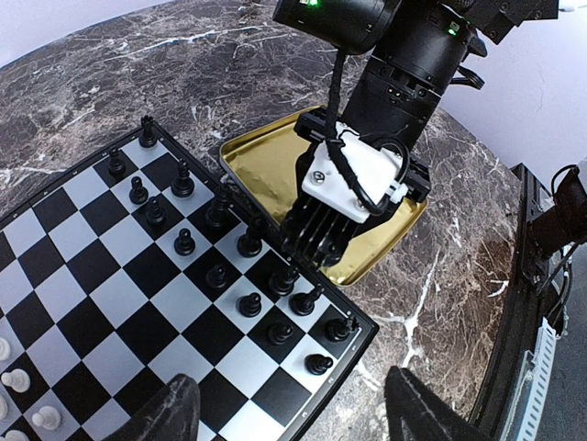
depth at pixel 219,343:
19.7 cm
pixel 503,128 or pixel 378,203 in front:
pixel 378,203
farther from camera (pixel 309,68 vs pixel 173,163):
pixel 309,68
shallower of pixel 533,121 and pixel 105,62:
pixel 105,62
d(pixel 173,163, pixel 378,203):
18.3 cm
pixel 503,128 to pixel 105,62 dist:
69.2 cm
